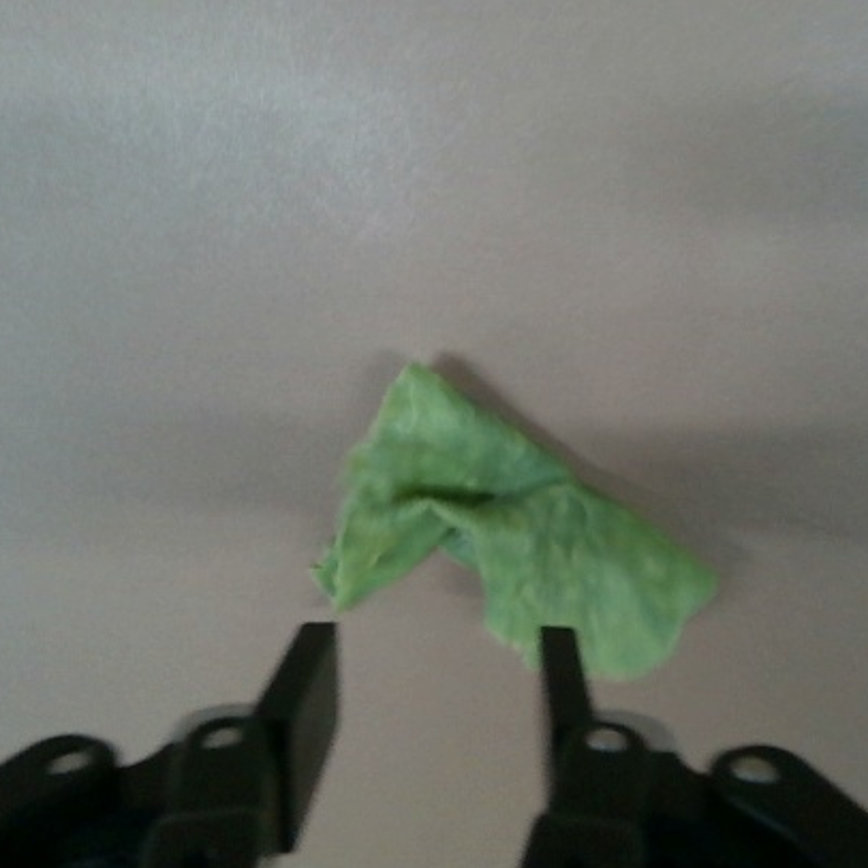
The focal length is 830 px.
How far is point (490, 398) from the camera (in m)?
0.255
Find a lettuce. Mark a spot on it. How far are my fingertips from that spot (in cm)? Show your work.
Where the fingertips would meet: at (435, 696), depth ~ 16.4 cm
Lettuce: at (503, 533), depth ~ 24.4 cm
Forward = object depth - fingertip depth = 24.4 - 16.4 = 8.0 cm
Right of the fingertips ~ 1.5 cm
Down from the fingertips ~ -1.8 cm
Distance = sqrt(forward**2 + right**2 + down**2) = sqrt(8.0**2 + 1.5**2 + (-1.8)**2) = 8.3 cm
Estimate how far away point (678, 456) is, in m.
0.252
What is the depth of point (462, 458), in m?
0.243
